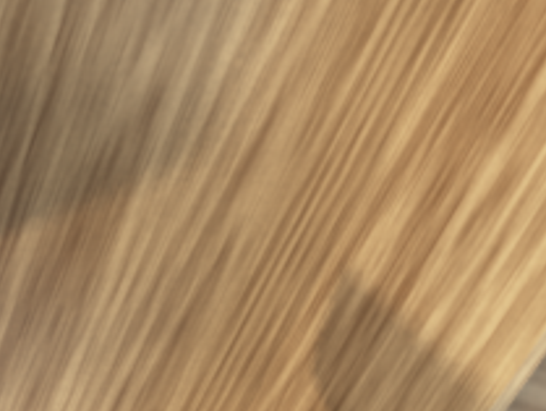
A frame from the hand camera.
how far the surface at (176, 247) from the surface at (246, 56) Approximately 26 mm.
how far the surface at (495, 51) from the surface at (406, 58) Approximately 10 mm.
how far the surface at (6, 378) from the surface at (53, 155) Approximately 32 mm.
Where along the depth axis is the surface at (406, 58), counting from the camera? It's 122 mm away.
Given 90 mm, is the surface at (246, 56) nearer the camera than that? Nope
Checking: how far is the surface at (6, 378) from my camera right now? That's 128 mm.
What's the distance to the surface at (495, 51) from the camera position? I'd estimate 117 mm.
